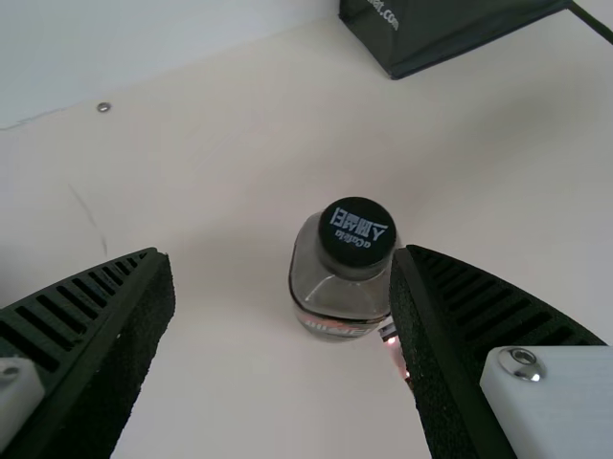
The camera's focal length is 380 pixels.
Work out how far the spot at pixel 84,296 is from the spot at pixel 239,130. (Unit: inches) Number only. 13.5
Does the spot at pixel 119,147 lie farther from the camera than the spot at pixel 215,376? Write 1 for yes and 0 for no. 1
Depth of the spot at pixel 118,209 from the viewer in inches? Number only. 14.6
